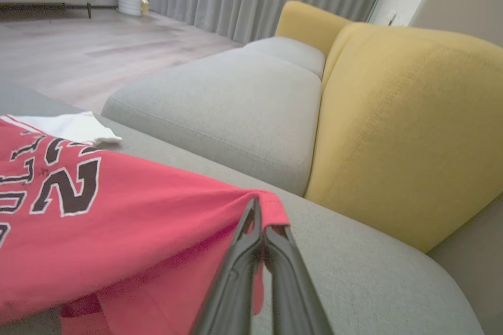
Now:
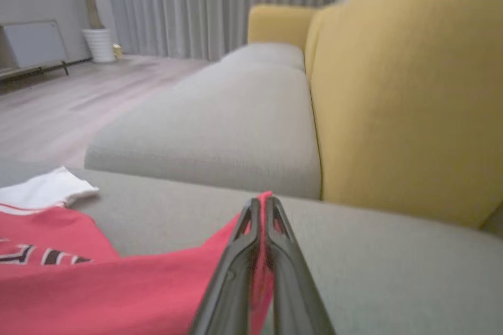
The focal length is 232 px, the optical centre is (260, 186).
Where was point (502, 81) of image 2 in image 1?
[468, 136]
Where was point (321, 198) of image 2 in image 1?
[304, 195]
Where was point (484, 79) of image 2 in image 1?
[454, 131]
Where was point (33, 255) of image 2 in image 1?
[67, 177]
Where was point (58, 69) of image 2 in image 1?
[81, 9]
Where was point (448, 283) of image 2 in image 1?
[379, 277]
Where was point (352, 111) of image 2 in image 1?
[347, 129]
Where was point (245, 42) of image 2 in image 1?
[272, 34]
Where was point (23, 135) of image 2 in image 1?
[36, 67]
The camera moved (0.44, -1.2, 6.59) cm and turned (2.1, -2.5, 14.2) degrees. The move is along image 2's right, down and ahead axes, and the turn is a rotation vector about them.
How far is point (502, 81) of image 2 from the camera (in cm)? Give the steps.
Match in image 1: (468, 136)
Lens distortion: too large to triangulate
Estimated depth ≈ 28.4 cm
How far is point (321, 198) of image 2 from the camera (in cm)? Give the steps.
Match in image 1: (304, 195)
Lens distortion: small
Corrected for the turn = (304, 195) rotated by (-2.1, 2.5, -14.2) degrees = (316, 191)
Disparity in y = 191 - 198 = -7 px, too small to triangulate
Estimated depth ≈ 53.7 cm
